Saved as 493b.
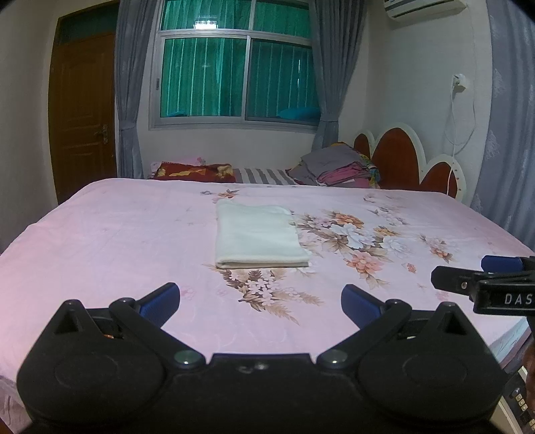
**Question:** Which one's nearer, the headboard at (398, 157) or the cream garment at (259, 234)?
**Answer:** cream garment

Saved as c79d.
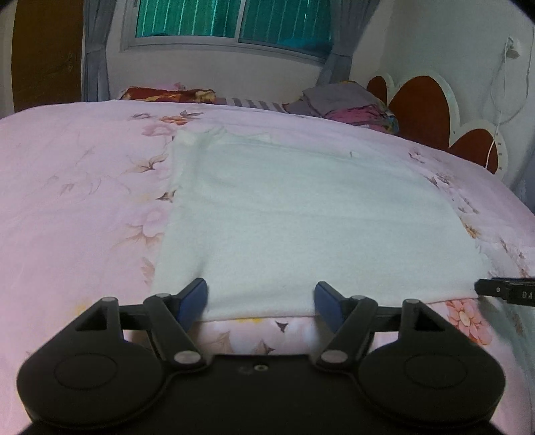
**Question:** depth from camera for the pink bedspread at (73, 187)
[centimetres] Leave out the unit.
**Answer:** 20.6

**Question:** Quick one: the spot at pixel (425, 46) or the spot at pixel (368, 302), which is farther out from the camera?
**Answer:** spot at pixel (425, 46)

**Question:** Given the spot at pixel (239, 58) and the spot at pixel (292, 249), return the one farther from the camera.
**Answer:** spot at pixel (239, 58)

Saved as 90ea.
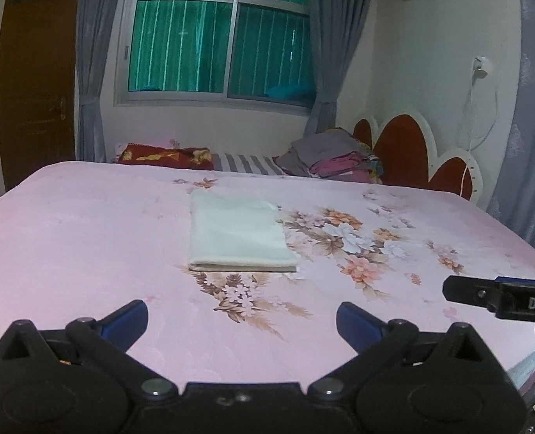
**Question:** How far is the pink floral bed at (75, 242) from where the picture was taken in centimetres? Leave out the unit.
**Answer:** 43.3

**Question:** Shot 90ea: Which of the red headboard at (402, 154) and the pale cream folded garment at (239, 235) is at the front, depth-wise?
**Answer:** pale cream folded garment

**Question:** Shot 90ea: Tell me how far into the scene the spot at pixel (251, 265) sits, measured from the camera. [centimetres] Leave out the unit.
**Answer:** 45.4

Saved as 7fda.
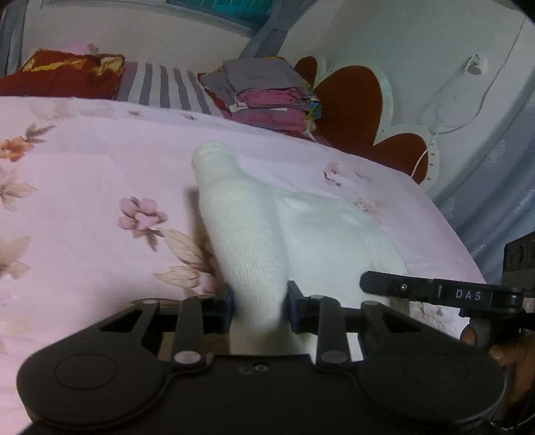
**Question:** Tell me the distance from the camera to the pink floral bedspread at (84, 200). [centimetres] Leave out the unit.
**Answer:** 19.7

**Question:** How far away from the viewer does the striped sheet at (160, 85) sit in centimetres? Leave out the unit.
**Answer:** 110.2

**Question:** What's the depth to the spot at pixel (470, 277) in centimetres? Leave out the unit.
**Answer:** 59.2

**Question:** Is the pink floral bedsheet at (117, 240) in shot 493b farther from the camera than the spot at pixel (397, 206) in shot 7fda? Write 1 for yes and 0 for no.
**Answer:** 0

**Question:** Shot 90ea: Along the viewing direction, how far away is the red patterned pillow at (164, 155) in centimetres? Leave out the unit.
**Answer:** 166.7

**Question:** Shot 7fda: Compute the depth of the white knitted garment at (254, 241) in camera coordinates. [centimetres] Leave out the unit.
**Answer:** 16.1

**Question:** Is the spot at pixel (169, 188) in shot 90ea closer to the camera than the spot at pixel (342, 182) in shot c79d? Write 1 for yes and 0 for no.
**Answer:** 0

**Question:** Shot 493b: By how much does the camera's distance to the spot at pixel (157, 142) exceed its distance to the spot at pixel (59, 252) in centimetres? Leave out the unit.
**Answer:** 165.0

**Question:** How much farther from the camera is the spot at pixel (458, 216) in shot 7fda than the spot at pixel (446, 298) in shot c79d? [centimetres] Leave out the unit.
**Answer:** 63.7

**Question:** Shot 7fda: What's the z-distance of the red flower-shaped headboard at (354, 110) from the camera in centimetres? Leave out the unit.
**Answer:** 127.1

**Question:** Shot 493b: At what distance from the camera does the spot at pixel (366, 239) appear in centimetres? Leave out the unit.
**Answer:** 60.7

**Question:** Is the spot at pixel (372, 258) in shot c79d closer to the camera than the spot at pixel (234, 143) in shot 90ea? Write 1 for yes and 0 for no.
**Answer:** 1

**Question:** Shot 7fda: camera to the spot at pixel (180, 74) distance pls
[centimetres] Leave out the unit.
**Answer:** 131.6

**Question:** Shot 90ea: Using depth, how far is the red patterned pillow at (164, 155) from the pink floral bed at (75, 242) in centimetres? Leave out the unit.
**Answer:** 133.5

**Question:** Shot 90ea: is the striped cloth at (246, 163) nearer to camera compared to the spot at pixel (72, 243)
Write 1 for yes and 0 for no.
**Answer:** 0

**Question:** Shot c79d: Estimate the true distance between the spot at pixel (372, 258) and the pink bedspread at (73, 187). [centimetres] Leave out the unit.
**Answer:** 30.3

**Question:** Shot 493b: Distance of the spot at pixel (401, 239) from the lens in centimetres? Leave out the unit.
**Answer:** 62.6

